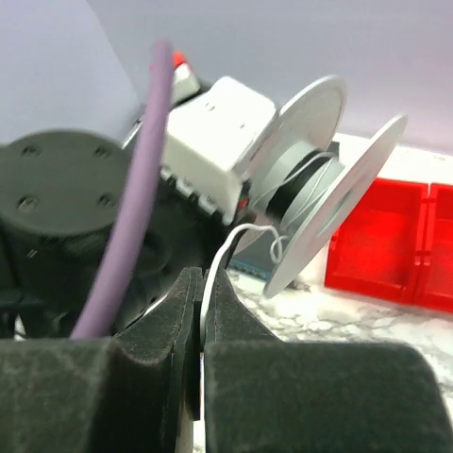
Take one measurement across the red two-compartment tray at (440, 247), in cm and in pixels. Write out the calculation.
Real size ≈ 18.0 cm
Edge pixels: (421, 305), (438, 184)
Size in pixels = √((438 − 421)² + (305 − 184)²) = 122 px
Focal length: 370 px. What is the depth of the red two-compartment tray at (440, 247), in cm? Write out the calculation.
Depth = focal length × real size ÷ size in pixels = 370 × 18.0 ÷ 122 = 54.6 cm
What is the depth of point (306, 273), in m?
0.607
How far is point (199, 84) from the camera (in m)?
0.195
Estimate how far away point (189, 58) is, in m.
0.782
